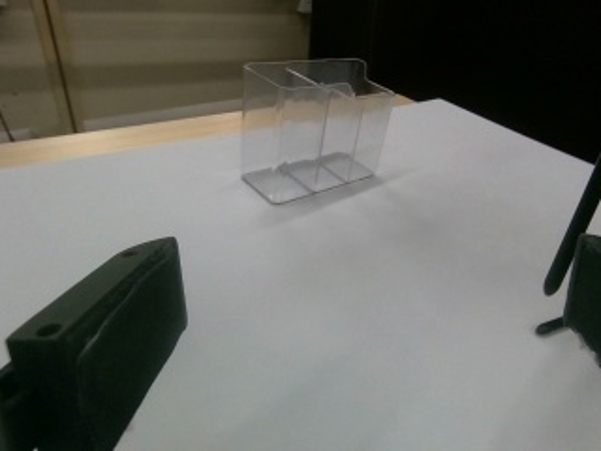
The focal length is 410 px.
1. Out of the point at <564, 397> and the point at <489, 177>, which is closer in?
It's the point at <564, 397>.
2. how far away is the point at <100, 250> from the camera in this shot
I'd estimate 0.278 m.
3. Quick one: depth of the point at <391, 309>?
The point at <391, 309> sits about 0.262 m away.
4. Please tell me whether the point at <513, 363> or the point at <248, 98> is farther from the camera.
the point at <248, 98>
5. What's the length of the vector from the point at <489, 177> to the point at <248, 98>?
Around 0.280 m, point to point.
